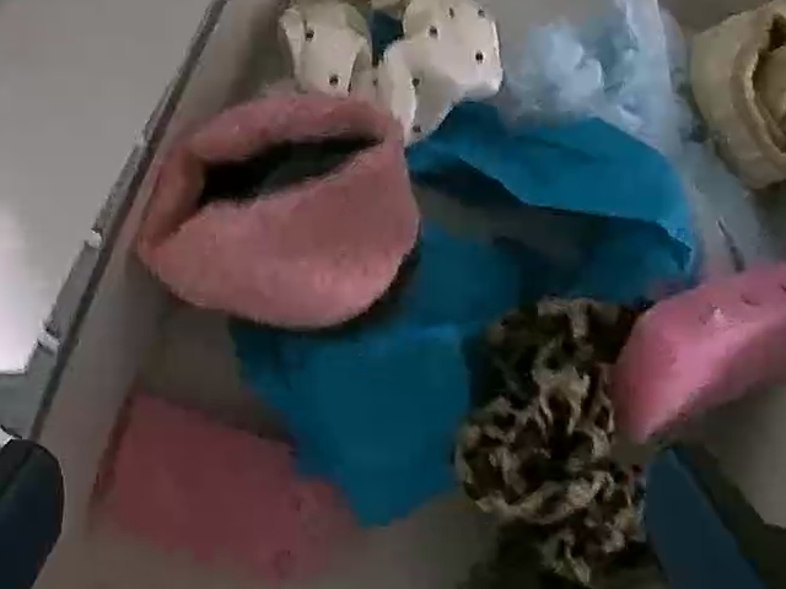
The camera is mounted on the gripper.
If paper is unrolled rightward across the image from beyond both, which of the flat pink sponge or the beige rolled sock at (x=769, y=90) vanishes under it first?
The flat pink sponge.

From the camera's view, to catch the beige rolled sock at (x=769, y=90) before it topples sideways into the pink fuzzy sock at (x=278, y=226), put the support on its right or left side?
Left.

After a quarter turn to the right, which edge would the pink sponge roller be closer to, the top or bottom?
Bottom.

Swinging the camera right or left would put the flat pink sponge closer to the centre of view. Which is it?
Left.

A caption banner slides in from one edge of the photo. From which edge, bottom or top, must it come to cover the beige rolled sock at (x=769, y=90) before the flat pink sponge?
Top.

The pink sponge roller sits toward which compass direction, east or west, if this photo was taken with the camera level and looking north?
East.

